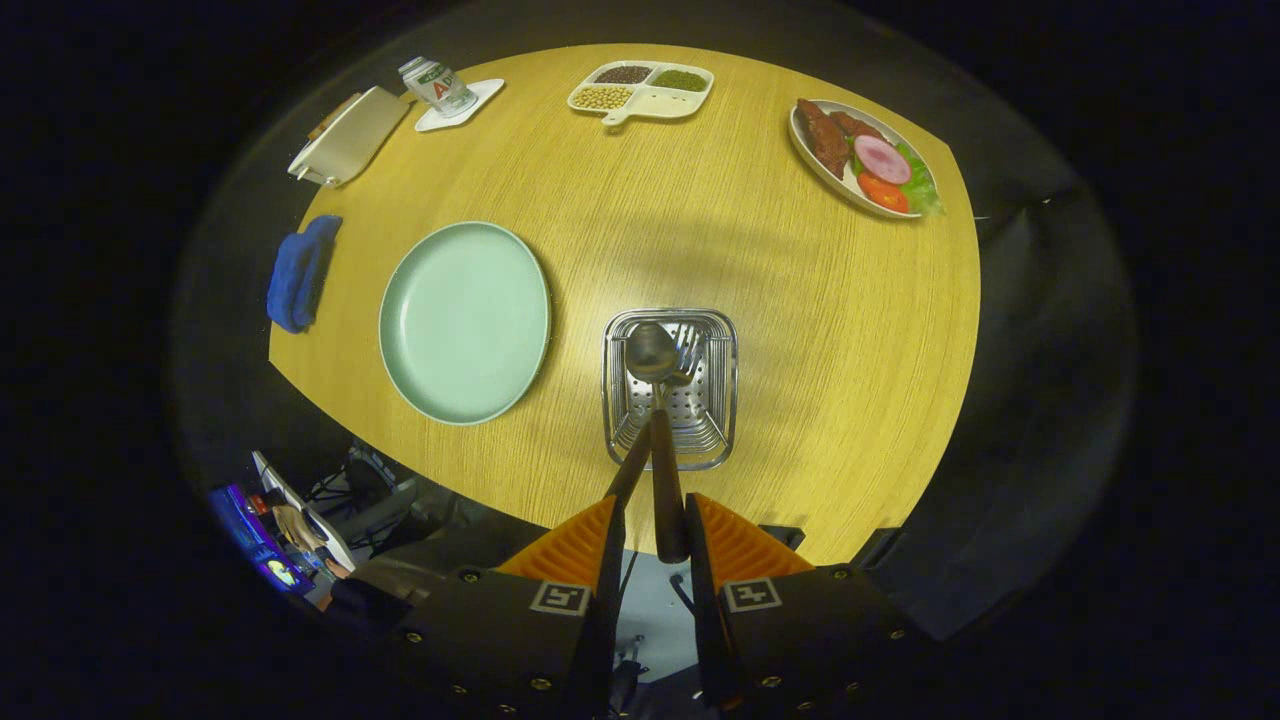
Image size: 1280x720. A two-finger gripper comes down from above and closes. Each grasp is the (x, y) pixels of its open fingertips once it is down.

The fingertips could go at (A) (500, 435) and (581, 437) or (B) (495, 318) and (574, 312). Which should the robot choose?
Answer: B

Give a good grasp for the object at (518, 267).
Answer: [[492, 312], [574, 305]]

